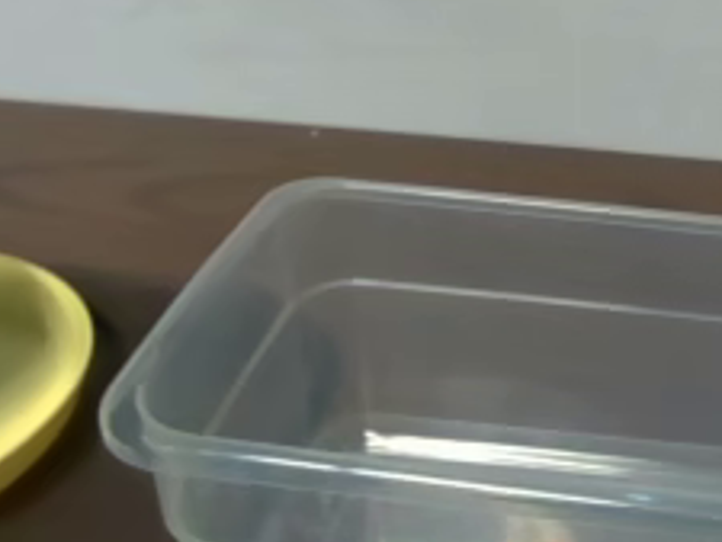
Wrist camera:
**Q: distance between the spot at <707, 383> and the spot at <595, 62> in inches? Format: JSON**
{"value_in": 11.7}

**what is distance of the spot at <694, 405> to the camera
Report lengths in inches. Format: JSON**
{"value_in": 13.1}

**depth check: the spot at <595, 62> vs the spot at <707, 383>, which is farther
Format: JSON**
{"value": "spot at <595, 62>"}

